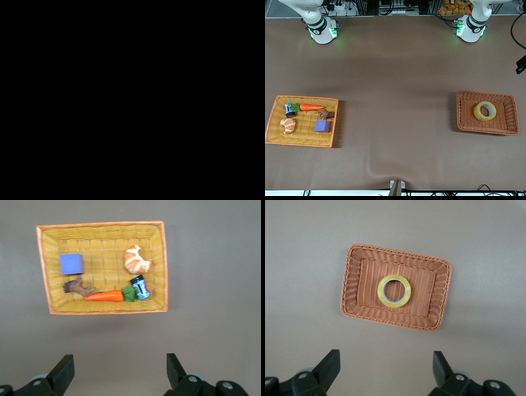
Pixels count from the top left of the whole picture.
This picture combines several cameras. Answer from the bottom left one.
Prompt: Is the yellow basket at pixel (104, 230) at less than 30 centimeters from the camera? Write 1 for yes and 0 for no.
Response: 0

Prompt: What's the camera's distance to point (72, 298) (cm)? Use a full sentence.
Response: In camera coordinates, point (72, 298) has a depth of 57.0 centimeters.

Prompt: At what distance from the camera does point (75, 233) appear (cm)? Use a full sentence.
Response: The distance between the lens and point (75, 233) is 50.2 centimeters.

Prompt: Ranking point (65, 387) and point (96, 237) by distance from the camera, which comes out farther? Use a full sentence.
Response: Between point (65, 387) and point (96, 237), the object deeper in the scene is point (96, 237).

Prompt: Say how far point (72, 298) is from the yellow basket at pixel (104, 230). Give it in cm. Use a full sentence.
Response: The segment joining point (72, 298) and the yellow basket at pixel (104, 230) has a length of 26.1 centimeters.

Prompt: Not the pixel distance, the real one: how far is point (190, 284) from point (127, 347) (cm)? Use a full sentence.
Response: The distance separating point (190, 284) and point (127, 347) is roughly 33.0 centimeters.

Prompt: Work out how far point (190, 284) is from the camera's viewpoint. Give it in cm. Use a full sentence.
Response: Along the camera's viewing axis, point (190, 284) is 56.1 centimeters out.

